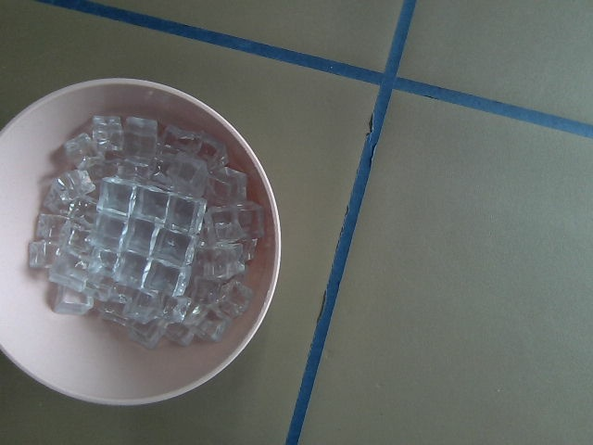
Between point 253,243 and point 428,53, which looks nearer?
point 253,243

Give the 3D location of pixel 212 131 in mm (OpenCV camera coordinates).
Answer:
(-58, -61, 291)

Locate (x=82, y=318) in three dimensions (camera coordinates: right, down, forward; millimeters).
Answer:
(-162, 73, 322)

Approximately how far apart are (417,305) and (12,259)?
1.004ft

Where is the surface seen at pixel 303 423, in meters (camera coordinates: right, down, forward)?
(0.005, 0.168, 0.357)

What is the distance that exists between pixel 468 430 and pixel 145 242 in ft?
0.981

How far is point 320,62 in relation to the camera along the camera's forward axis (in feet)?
1.142

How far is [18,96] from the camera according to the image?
1.178 ft

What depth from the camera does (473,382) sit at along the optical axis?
35.1 cm

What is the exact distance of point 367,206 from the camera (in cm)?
35.0

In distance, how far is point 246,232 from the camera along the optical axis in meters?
0.306

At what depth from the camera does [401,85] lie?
346 millimetres

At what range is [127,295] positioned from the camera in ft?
1.027

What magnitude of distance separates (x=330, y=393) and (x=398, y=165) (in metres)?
0.196

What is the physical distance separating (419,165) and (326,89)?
9.7 centimetres

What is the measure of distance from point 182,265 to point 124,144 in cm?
9.6

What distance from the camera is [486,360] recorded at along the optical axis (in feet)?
1.149

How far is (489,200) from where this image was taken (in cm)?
34.6

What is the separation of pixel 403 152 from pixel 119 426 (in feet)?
1.085

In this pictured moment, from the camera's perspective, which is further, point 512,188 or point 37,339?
point 512,188

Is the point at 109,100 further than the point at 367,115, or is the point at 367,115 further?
the point at 367,115
